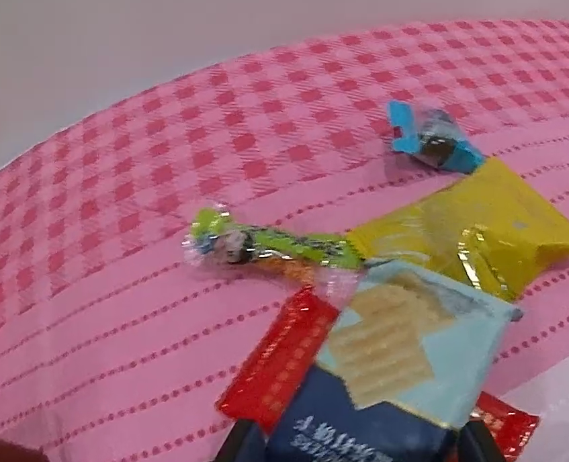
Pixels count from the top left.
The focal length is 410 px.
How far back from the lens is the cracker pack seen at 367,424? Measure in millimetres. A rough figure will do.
110 millimetres
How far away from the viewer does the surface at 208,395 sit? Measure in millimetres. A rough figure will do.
155 millimetres
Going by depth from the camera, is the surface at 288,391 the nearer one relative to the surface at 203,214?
Yes
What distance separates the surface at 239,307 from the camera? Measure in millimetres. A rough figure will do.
176 millimetres
